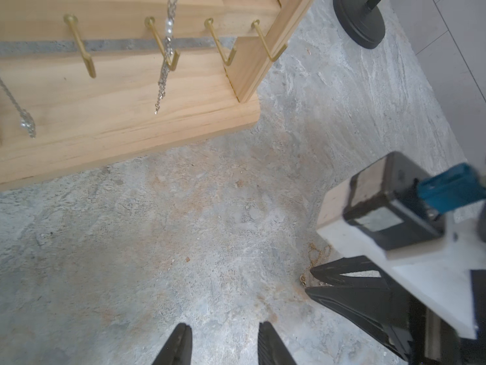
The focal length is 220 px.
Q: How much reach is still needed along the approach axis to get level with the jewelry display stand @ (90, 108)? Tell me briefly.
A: 12.2 cm ahead.
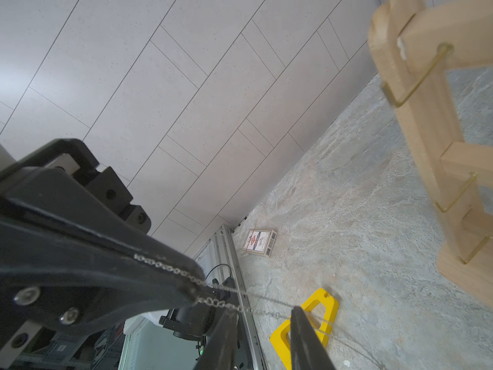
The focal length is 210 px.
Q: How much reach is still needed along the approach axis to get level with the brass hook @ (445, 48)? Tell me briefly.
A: 4.6 cm ahead.
